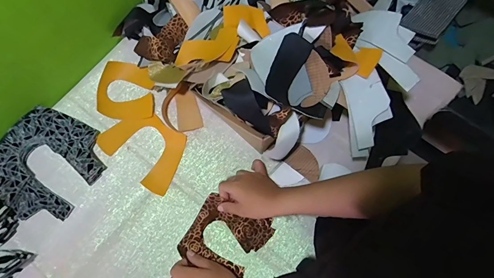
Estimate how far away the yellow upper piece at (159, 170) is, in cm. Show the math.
Edge pixels: (99, 134), (170, 183)
Real span ≈ 16.7 cm
Apparent span = sqrt((170 - 99)^2 + (183 - 134)^2) = 86 px
Focal length ≈ 320 px
Depth = focal length * real span / apparent span = 320 * 16.7 / 86 = 62.1 cm
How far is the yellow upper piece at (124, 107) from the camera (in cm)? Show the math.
Edge pixels: (122, 62), (122, 119)
Real span ≈ 11.6 cm
Apparent span = 119 - 62 = 57 px
Depth = focal length * real span / apparent span = 320 * 11.6 / 57 = 65.1 cm
